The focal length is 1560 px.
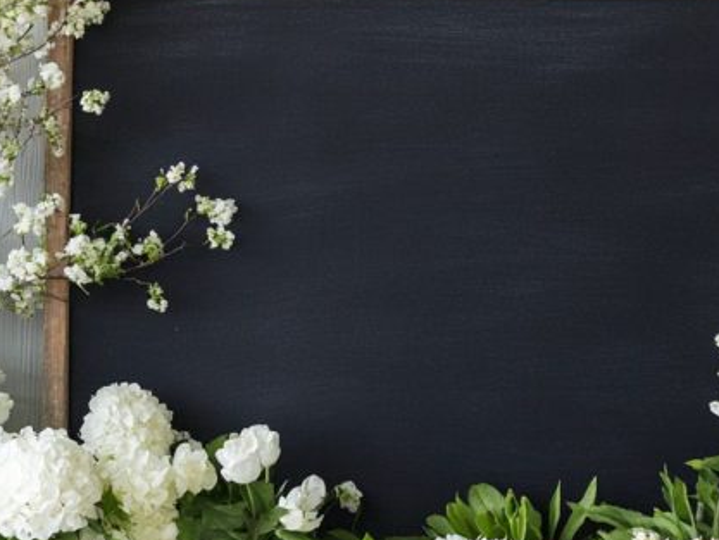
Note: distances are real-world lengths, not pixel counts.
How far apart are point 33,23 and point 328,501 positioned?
70 centimetres

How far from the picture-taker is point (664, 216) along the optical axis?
194 cm

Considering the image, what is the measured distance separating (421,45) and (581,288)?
367 mm

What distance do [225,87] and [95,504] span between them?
1.83ft

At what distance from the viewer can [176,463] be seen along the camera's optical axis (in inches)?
69.8

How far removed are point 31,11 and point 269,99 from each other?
305mm

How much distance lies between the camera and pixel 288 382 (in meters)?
1.95

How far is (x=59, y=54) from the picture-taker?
1969 millimetres

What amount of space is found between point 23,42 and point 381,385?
619mm

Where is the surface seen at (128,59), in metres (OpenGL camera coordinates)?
(-0.29, 0.26, -1.98)

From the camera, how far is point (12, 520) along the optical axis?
5.51 feet

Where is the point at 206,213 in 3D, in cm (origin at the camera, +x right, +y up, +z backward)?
(-19, 7, -194)

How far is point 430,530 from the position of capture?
186 centimetres

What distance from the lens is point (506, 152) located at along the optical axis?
6.43 ft

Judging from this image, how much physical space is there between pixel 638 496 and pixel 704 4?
0.62 m

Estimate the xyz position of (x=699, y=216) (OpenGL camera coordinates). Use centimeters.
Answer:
(43, 7, -194)

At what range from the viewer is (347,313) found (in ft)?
6.42

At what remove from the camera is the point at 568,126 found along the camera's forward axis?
6.42ft
